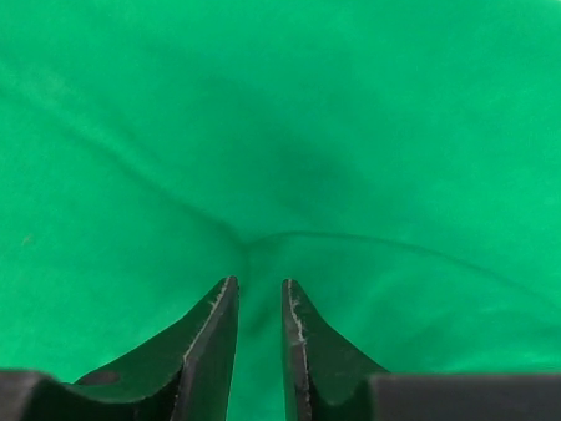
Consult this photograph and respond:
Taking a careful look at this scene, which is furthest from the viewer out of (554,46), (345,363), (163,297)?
(163,297)

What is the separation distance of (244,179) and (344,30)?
6.3 centimetres

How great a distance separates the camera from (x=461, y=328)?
18.1 cm

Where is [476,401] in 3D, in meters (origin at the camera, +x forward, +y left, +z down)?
(0.033, -0.014, 0.013)

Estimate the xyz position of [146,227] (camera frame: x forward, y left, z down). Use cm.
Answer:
(18.9, 5.2, 0.7)

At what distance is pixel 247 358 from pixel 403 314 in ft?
0.21

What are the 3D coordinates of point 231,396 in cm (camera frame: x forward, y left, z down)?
(19.4, 2.0, 7.6)

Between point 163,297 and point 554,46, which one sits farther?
point 163,297

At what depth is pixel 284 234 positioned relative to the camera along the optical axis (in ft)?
0.60

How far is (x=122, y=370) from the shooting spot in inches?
3.10

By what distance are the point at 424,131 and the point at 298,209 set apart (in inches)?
2.08

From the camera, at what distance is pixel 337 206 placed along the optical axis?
0.18 m

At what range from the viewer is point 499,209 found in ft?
0.58

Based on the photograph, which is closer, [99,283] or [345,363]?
[345,363]

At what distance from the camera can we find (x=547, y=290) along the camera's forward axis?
0.580ft

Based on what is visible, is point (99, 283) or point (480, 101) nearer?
point (480, 101)

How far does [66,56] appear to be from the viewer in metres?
0.18

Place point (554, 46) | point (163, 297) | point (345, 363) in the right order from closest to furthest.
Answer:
point (345, 363) → point (554, 46) → point (163, 297)

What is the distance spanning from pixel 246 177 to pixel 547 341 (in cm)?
12.8

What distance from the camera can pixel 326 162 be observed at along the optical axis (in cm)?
17.9

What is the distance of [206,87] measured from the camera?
0.591 feet

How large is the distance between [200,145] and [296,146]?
3.6 centimetres

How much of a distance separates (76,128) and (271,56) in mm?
79
